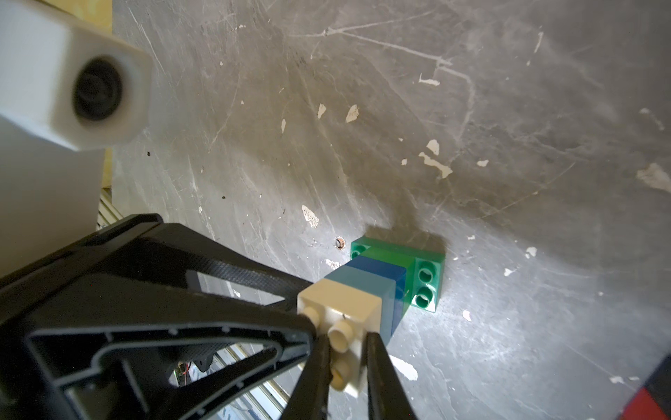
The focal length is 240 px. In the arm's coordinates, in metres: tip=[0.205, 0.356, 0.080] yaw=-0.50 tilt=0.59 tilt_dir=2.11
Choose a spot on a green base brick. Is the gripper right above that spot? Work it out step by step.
Green base brick: at (423, 263)
Going straight down, the gripper lands at: (344, 346)
Error right in the picture ≈ 0.016 m
Error up in the picture ≈ 0.014 m
Picture right, in the arm's axes = (cos(yaw), sin(yaw)) = (cos(-0.50), sin(-0.50)) = (0.878, -0.479)
Picture up, in the arm's axes = (-sin(yaw), cos(yaw)) = (0.479, 0.878)
Move = error right × picture right + error up × picture up = 0.016 × (0.878, -0.479) + 0.014 × (0.479, 0.878) = (0.021, 0.005) m
Goal = tip + move = (0.205, 0.356) + (0.021, 0.005) = (0.226, 0.361) m
Distance to move = √(0.021² + 0.005²) = 0.022 m
Lined up (within 0.02 m)? 0.022 ≥ 0.02, so no
